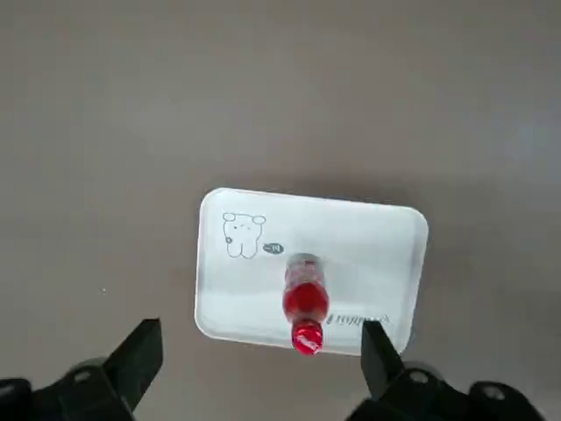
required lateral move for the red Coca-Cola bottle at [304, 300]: Right
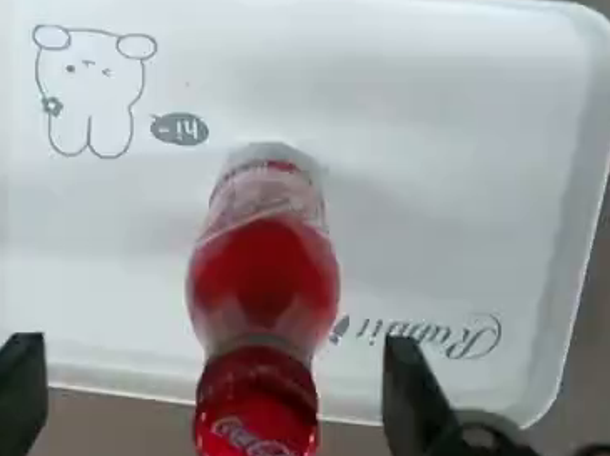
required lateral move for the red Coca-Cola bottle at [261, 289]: Right
